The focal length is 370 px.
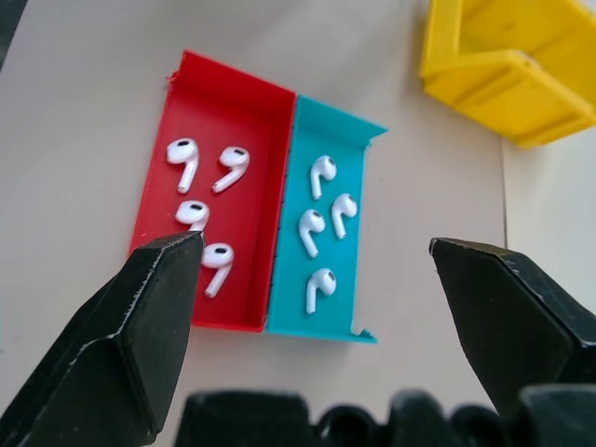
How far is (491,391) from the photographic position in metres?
0.08

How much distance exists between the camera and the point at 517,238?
336 millimetres

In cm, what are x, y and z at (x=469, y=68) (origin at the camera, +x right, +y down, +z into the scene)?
(13.7, -12.1, 28.6)

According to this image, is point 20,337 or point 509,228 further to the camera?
point 509,228

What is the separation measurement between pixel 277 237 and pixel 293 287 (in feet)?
0.14

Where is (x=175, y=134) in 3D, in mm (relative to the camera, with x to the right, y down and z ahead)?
(-72, -54, 224)

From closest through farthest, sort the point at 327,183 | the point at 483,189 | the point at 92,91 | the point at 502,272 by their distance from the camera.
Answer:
the point at 502,272, the point at 92,91, the point at 327,183, the point at 483,189

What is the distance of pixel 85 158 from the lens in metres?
0.20

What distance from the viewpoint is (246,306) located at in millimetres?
217

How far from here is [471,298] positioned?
8.3cm

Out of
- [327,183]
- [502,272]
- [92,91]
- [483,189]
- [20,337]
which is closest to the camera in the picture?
[502,272]

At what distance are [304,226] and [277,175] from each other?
0.04 meters

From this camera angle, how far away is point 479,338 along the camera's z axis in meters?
0.08

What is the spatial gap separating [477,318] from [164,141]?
196mm

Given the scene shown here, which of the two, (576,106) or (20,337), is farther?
(576,106)

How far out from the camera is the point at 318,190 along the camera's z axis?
0.25 m

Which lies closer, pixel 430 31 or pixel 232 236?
pixel 232 236

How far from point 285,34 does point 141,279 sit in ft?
0.86

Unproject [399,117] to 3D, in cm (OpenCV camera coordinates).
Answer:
(8.9, -8.8, 30.9)

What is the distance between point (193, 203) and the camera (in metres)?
0.21

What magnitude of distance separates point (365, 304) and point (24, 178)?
0.702 feet

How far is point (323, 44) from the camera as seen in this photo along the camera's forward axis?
29.1cm

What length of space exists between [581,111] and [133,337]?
379 mm
